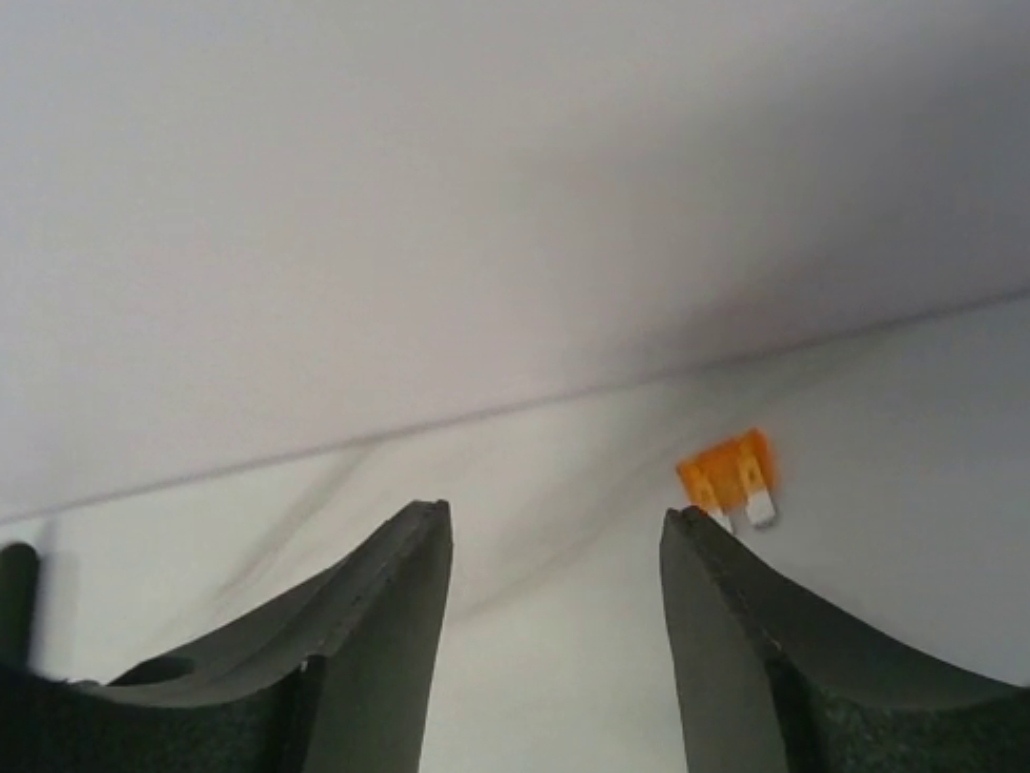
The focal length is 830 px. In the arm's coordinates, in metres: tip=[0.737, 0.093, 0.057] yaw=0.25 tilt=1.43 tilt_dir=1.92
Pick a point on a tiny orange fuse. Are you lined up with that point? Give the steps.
Tiny orange fuse: at (725, 479)
Where the gripper would land, going straight down: (643, 576)
Error right in the image ≈ 0.022 m
Error up in the image ≈ 0.016 m
Image right, in the arm's axes = (cos(yaw), sin(yaw)) = (cos(0.25), sin(0.25)) = (0.969, 0.247)
Image up, in the arm's axes = (-sin(yaw), cos(yaw)) = (-0.247, 0.969)
Move = error right · image right + error up · image up = 0.022 · (0.969, 0.247) + 0.016 · (-0.247, 0.969) = (0.017, 0.021) m
New position = tip + move = (0.737, 0.093) + (0.017, 0.021) = (0.754, 0.114) m
Length of the move = √(0.017² + 0.021²) = 0.027 m
Lined up (within 0.02 m)? 0.027 ≥ 0.02, so no
